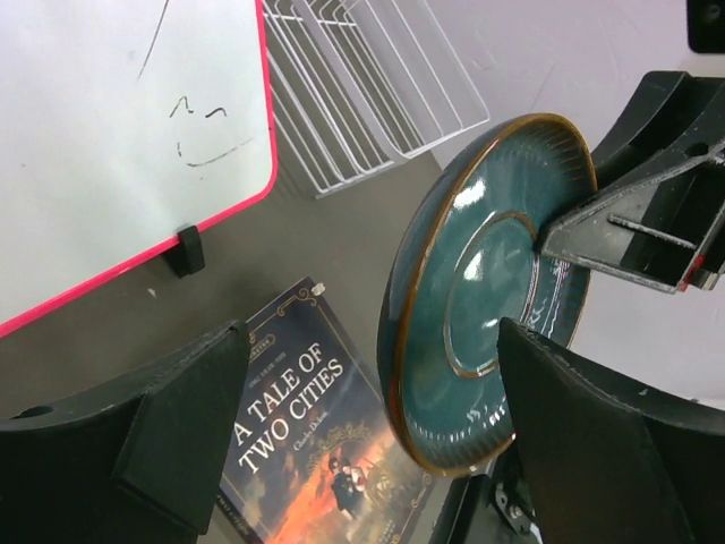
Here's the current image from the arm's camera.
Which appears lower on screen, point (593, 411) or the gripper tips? Point (593, 411)
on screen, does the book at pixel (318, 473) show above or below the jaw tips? Below
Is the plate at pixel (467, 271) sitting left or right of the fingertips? Right
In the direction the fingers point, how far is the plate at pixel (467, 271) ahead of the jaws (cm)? About 2.7 centimeters
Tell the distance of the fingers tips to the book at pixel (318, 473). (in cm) About 19.6 centimeters
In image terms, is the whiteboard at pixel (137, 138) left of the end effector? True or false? True
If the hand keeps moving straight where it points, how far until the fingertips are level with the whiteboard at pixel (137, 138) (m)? About 0.127 meters
